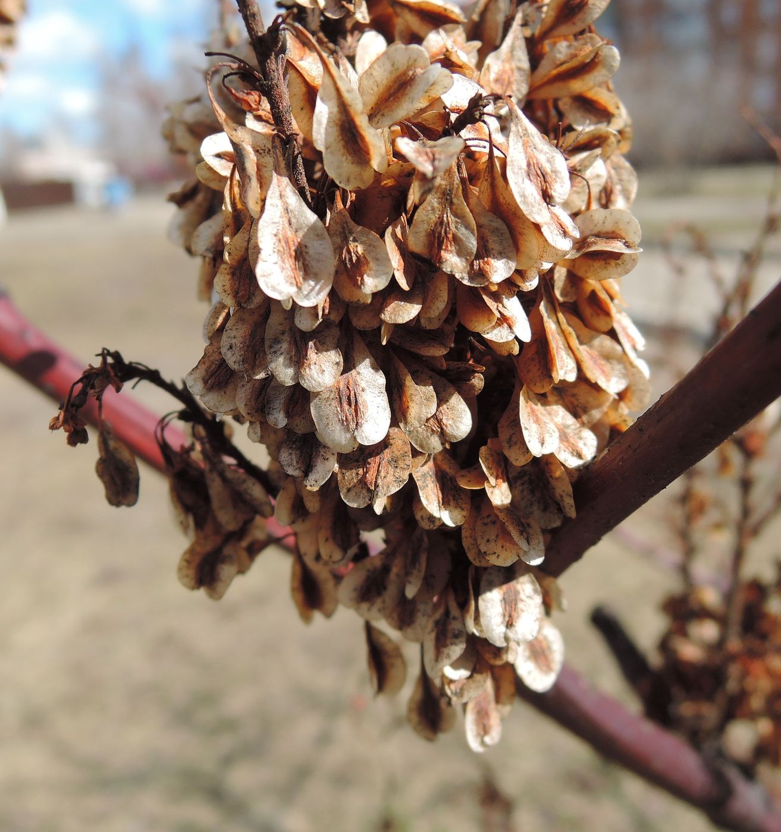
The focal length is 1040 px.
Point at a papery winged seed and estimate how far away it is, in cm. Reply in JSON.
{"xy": [343, 128], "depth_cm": 13.1}
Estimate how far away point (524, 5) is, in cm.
17.3
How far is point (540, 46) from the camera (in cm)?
17.0
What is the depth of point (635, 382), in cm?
16.6
